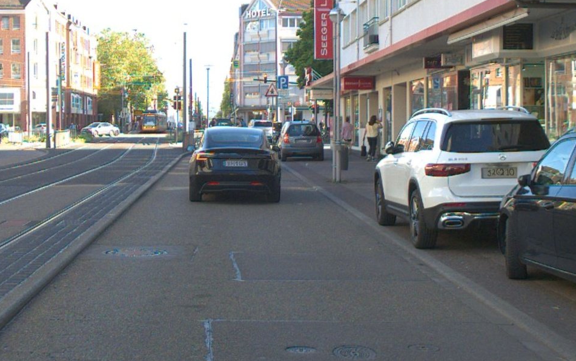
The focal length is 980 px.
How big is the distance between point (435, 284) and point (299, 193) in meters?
12.3

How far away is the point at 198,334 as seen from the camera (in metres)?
7.29

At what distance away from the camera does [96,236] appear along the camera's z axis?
12712 mm

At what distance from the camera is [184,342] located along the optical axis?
22.8 ft

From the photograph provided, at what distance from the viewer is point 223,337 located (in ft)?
23.2

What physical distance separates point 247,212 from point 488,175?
6035mm

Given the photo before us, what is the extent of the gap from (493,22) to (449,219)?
819cm

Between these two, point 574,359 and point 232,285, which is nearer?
point 574,359

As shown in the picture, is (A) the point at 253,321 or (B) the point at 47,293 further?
(B) the point at 47,293

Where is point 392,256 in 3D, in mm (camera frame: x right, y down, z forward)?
(1219, 840, 11565)

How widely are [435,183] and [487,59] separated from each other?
32.6 ft

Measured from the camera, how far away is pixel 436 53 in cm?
2966

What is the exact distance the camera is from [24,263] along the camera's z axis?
391 inches

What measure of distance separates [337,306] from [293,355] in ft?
5.74

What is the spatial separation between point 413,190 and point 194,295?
4.72 m

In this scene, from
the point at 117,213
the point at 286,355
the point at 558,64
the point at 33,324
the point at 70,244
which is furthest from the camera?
the point at 558,64

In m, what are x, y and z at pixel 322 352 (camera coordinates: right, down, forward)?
(0.23, 1.11, 6.73)

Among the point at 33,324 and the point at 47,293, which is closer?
the point at 33,324

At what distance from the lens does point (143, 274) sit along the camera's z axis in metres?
9.89

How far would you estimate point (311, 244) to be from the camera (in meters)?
12.6

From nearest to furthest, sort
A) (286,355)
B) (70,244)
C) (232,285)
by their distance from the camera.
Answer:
1. (286,355)
2. (232,285)
3. (70,244)

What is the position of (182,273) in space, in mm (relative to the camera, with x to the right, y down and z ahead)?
(-1081, 902, 9958)

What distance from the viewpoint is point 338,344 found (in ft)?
22.8
